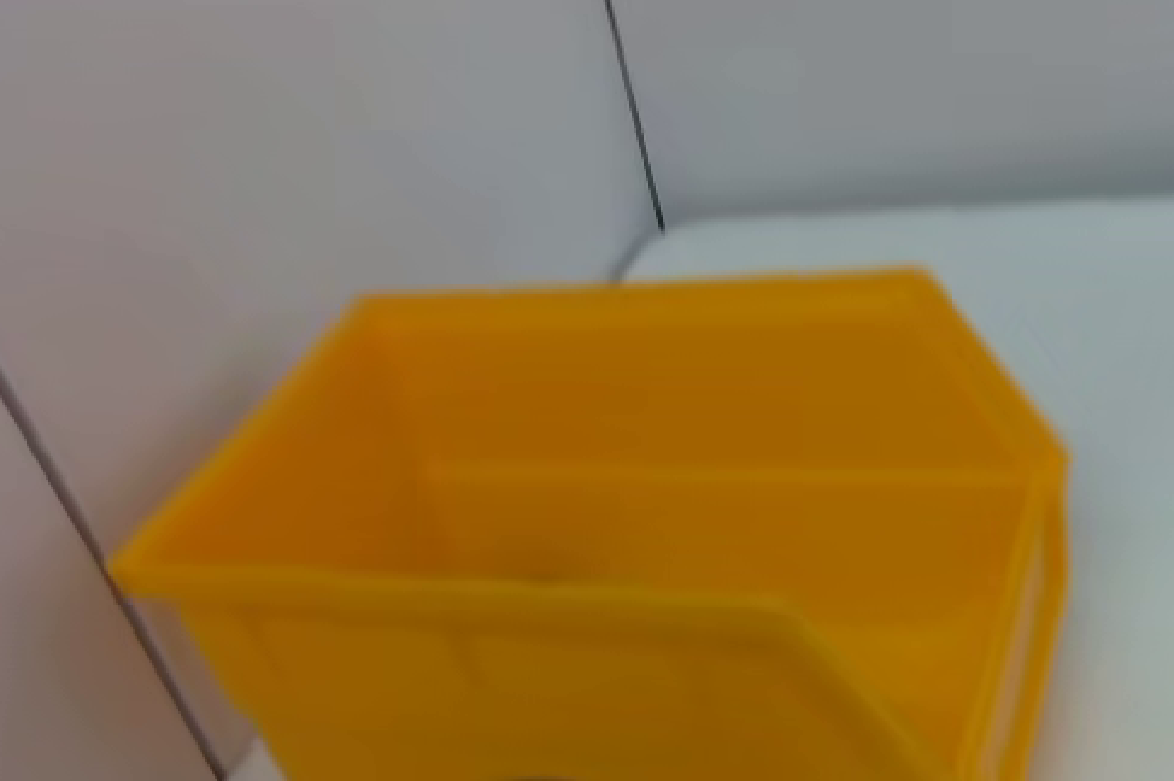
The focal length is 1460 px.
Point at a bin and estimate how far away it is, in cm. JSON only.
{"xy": [705, 553], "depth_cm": 45.0}
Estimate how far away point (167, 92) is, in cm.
44.5
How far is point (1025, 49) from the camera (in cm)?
62.9
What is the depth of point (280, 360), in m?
0.488
